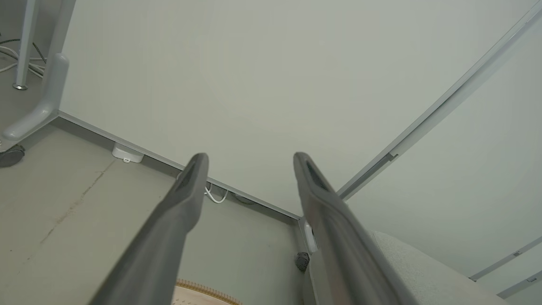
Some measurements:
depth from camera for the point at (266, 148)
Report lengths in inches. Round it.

Somewhere near 30 inches.

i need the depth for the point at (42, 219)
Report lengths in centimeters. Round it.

The camera is 48 centimeters from the point at (42, 219).

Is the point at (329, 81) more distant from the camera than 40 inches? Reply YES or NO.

NO

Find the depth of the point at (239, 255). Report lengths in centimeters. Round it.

It's about 75 centimeters away.

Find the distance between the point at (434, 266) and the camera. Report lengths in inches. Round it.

26 inches, roughly.

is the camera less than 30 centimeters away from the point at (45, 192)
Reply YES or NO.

NO

